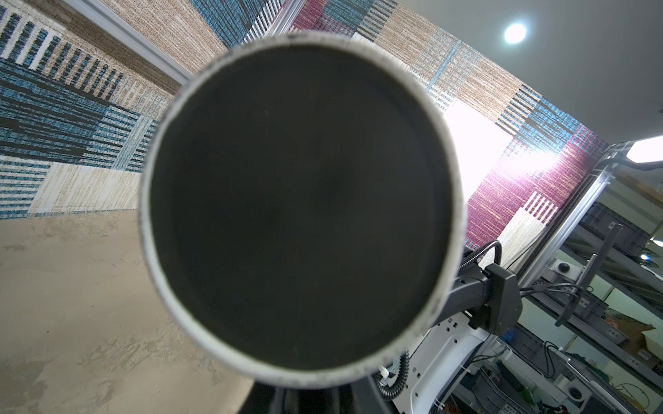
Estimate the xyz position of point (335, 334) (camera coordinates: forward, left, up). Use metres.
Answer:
(0.064, -0.005, -0.035)

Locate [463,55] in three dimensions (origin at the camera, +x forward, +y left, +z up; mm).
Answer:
(698, -437, 408)

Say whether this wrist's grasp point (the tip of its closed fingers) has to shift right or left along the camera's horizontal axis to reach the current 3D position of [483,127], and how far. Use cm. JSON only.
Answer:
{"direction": "right", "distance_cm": 50.2}

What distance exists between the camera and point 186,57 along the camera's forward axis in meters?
0.56

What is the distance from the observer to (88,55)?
1.325 ft

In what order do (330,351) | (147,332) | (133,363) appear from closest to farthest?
(330,351) < (133,363) < (147,332)

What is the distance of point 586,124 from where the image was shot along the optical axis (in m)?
0.67

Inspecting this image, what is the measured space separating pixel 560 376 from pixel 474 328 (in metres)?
0.57

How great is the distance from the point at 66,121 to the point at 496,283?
782 millimetres

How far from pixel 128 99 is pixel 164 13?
0.18 metres

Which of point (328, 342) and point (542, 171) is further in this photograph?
point (542, 171)

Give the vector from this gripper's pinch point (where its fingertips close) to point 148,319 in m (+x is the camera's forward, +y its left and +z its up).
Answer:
(0.326, 0.306, -0.152)

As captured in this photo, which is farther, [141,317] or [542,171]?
[542,171]

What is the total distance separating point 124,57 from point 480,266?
0.76 meters

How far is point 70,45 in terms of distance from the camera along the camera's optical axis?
376 mm

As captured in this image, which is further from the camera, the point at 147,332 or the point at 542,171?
the point at 542,171

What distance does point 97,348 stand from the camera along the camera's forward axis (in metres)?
0.34

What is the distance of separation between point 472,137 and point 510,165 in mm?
139

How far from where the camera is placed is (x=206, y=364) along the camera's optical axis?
16.38 inches

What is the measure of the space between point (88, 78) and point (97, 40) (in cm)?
6.6

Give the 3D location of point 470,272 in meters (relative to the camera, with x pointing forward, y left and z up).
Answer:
(0.373, -0.245, -0.110)

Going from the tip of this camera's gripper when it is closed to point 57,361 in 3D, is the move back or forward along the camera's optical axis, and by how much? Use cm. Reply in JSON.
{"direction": "forward", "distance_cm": 20.3}

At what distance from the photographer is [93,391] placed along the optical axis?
295 millimetres

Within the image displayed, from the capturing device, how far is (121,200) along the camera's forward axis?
2.050 ft

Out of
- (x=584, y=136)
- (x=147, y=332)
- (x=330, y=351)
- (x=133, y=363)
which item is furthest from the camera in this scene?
(x=584, y=136)

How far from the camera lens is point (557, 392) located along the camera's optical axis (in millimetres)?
643

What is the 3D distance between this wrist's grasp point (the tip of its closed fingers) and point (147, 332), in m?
0.45
